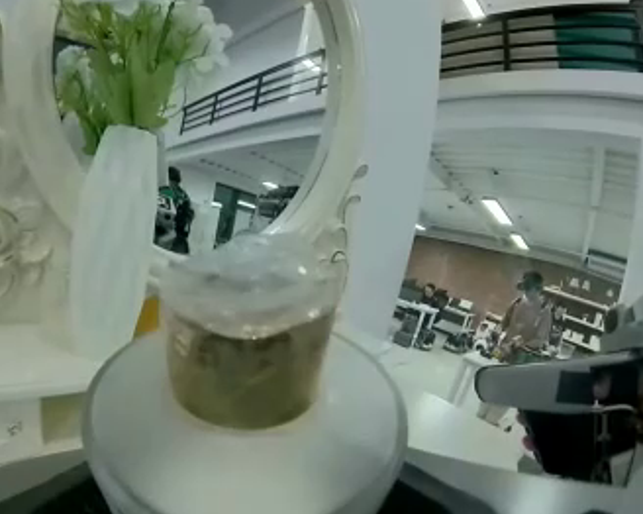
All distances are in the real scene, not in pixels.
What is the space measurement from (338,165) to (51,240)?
1.510 feet

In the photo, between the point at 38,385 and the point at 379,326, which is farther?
the point at 379,326

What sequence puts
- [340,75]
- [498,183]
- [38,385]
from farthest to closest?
[498,183] > [340,75] > [38,385]

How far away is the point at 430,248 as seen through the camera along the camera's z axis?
6.09m

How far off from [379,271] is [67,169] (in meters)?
0.68

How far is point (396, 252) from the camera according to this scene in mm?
825

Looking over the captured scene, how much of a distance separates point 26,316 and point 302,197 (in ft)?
1.46

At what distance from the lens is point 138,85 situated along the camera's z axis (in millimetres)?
196

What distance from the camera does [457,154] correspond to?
12.101 feet

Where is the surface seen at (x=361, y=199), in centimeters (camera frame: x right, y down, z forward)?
(8.4, -11.9, 62.8)

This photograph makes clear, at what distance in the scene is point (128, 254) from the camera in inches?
8.24

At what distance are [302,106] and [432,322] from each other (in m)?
4.53

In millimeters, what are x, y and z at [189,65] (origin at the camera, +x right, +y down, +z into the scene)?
(-120, -198, 255)

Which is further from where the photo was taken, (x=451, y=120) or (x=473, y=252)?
(x=473, y=252)

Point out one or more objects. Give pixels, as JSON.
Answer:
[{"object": "small frosted glass bottle", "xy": [247, 458]}]

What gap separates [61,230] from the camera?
0.23m

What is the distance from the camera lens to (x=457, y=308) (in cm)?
594.0

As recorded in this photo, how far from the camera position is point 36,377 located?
0.15m
